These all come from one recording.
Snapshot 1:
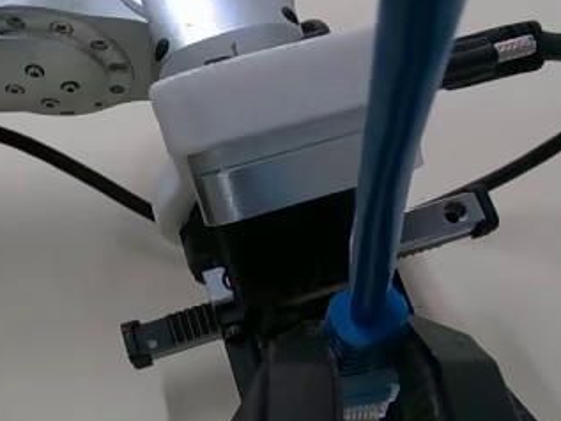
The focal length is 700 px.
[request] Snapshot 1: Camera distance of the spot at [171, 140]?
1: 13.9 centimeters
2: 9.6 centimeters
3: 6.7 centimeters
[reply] 1
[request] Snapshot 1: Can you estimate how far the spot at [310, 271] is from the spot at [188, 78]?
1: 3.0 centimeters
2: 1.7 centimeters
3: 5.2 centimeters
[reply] 3
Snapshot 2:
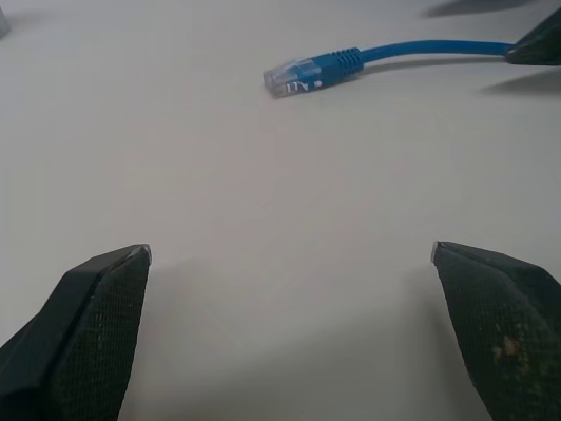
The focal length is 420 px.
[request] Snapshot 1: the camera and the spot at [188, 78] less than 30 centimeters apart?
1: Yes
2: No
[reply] 1
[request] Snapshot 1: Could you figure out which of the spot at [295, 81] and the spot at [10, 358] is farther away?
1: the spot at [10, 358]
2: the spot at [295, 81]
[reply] 1
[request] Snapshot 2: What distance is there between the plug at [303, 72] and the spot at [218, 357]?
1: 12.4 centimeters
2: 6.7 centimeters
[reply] 1
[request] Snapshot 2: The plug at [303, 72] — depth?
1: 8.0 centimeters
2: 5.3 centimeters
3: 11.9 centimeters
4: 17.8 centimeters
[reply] 4
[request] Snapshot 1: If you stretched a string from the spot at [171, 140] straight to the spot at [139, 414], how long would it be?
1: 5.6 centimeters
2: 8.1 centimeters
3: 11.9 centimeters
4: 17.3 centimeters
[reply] 3
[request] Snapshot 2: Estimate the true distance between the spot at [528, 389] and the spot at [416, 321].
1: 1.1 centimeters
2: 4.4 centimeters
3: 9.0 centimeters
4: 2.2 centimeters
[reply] 2
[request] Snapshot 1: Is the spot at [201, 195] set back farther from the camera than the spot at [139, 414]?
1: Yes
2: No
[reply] 2
